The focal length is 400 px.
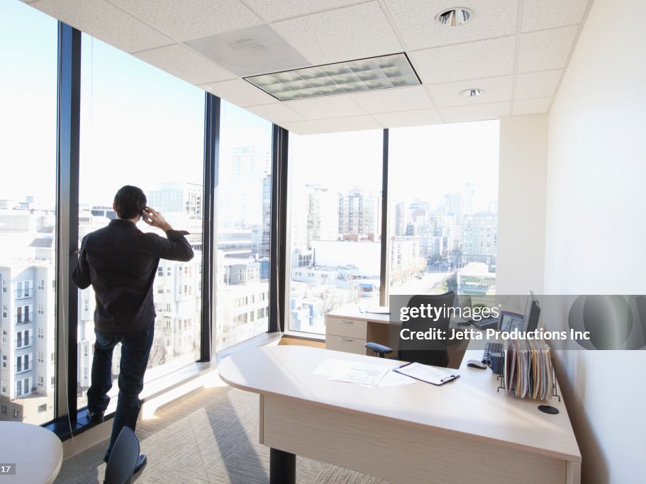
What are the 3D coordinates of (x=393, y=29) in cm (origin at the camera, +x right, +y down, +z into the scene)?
(39, -119, 222)

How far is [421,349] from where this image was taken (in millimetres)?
3031

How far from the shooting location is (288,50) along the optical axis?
8.29 feet

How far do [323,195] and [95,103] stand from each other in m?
2.80

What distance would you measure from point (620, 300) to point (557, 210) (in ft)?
5.68

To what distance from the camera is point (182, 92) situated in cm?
345

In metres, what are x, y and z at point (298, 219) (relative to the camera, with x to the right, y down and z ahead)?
(-0.31, -0.29, 5.10)

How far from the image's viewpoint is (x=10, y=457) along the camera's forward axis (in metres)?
1.29

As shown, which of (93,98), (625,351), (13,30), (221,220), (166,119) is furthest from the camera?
(221,220)

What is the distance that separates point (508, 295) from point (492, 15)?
2575mm

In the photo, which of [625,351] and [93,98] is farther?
[93,98]

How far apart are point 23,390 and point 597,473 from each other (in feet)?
9.59

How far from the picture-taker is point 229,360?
231 centimetres

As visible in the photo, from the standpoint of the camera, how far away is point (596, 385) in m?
1.59

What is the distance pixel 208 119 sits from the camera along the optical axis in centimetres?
378

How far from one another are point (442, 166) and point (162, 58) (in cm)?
293

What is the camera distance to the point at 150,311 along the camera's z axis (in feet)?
8.30

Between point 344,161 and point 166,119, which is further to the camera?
point 344,161

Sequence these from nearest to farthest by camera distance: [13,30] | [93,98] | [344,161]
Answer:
[13,30] → [93,98] → [344,161]

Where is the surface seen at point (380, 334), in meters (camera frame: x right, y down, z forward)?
(0.58, 0.93, 4.01)

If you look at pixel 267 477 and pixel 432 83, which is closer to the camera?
pixel 267 477

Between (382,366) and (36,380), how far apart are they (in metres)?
2.08

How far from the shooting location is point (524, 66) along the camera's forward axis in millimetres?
2674
